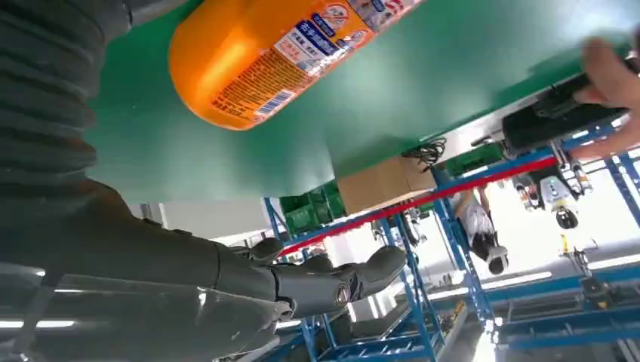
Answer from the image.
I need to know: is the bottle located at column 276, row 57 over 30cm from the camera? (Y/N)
N
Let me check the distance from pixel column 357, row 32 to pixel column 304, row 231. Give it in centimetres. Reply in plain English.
It comes to 244.1cm.
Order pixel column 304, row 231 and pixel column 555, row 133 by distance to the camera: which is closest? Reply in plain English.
Going with pixel column 555, row 133.
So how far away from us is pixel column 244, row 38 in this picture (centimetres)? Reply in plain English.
Pixel column 244, row 38 sits about 18.4cm away.
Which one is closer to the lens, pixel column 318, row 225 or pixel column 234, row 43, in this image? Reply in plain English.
Pixel column 234, row 43 is in front.
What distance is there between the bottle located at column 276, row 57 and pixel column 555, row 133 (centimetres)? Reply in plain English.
Around 83.0cm, point to point.
